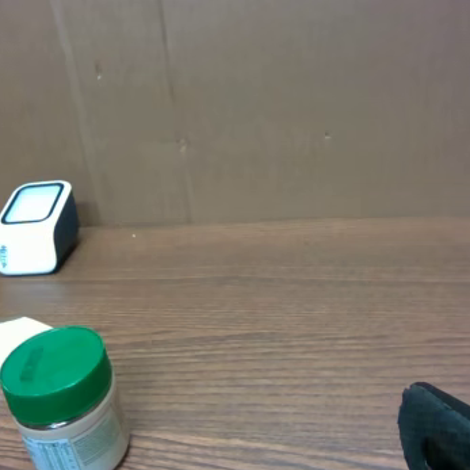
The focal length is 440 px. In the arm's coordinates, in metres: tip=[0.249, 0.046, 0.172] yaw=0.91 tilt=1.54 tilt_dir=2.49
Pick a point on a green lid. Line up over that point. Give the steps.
Green lid: at (54, 373)
Going straight down, the gripper lands: below the picture
Offset right in the picture ≈ -0.097 m
Offset up in the picture ≈ 0.131 m
Picture right, in the arm's axes = (cos(yaw), sin(yaw)) = (cos(0.91), sin(0.91)) = (0.614, 0.790)
Picture up, in the arm's axes = (-sin(yaw), cos(yaw)) = (-0.790, 0.614)
Move = offset right × picture right + offset up × picture up = -0.097 × (0.614, 0.790) + 0.131 × (-0.790, 0.614) = (-0.163, 0.004) m
New position = tip + move = (0.249, 0.046) + (-0.163, 0.004) = (0.086, 0.050) m
Length of the move = √((-0.163)² + 0.004²) = 0.163 m
Lined up before the move (within 0.02 m)? 0.163 ≥ 0.02, so no
